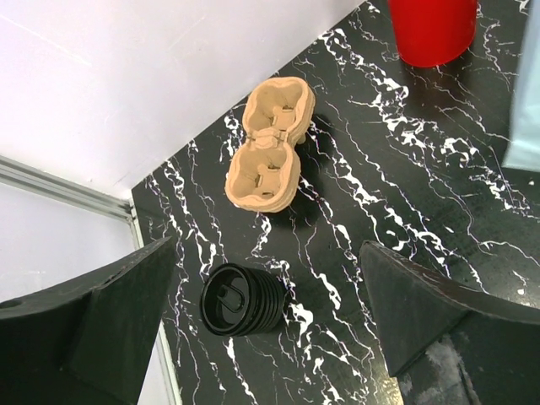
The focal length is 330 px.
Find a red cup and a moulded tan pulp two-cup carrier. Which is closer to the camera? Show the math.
Red cup: at (434, 29), depth ≈ 42.2 cm
Moulded tan pulp two-cup carrier: at (261, 183), depth ≈ 52.0 cm
Comparison: 42.2 < 52.0
Closer: red cup
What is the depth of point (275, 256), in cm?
50.2
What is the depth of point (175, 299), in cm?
56.5
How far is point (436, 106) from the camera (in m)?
0.457
